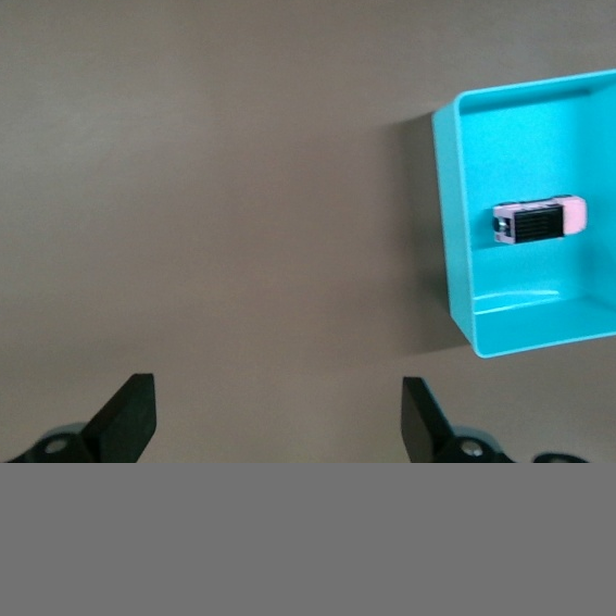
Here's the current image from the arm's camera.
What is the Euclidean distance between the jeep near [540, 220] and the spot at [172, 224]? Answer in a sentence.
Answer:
The direct distance between the jeep near [540, 220] and the spot at [172, 224] works out to 19 inches.
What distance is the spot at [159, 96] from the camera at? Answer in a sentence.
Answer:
Measured from the camera, the spot at [159, 96] is 21 inches away.
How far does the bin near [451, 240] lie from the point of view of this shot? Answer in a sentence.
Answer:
The bin near [451, 240] is at a depth of 22 inches.
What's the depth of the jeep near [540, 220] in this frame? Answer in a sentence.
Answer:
The distance from the camera to the jeep near [540, 220] comes out to 22 inches.
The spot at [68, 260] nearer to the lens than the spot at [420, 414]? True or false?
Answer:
false
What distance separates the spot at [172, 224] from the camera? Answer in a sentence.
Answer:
From the lens, the spot at [172, 224] is about 23 inches away.
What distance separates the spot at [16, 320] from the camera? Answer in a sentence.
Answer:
The camera sees the spot at [16, 320] at a depth of 23 inches.
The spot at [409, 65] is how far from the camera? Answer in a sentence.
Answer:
Seen from the camera, the spot at [409, 65] lies at a depth of 22 inches.
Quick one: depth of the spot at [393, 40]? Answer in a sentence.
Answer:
The spot at [393, 40] sits 22 inches from the camera.
